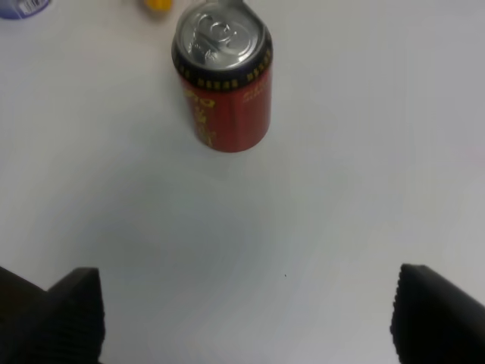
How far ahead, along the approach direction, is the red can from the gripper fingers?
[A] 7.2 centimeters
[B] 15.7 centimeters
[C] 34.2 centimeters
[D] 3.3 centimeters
B
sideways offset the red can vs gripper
Left: 1.3 centimeters.
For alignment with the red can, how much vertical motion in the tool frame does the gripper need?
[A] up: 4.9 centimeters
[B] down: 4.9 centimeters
A
